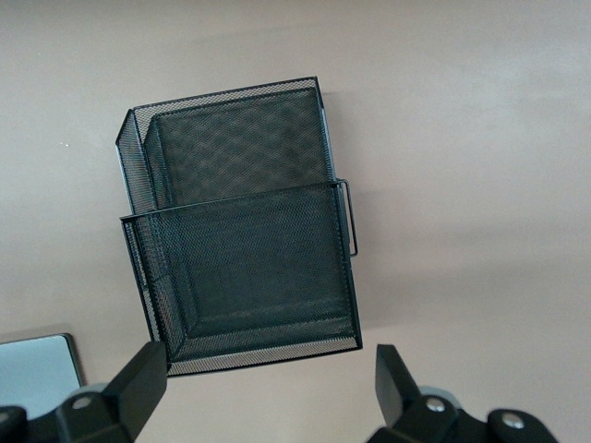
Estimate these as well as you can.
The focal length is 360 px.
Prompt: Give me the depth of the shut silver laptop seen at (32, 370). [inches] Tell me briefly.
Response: I'd say 23.0 in.

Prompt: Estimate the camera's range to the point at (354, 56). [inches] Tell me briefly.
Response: Around 20.2 in.

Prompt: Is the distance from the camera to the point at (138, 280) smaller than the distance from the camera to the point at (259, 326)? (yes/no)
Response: yes

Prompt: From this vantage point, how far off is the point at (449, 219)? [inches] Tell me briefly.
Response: Its depth is about 21.5 in.

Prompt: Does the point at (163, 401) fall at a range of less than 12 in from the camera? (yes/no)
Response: no

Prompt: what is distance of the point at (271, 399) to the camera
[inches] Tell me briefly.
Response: That's 23.4 in.

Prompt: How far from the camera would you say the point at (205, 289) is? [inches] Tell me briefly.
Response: The depth is 21.4 in.

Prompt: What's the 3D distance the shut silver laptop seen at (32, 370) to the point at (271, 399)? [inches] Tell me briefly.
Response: Estimated: 15.6 in.

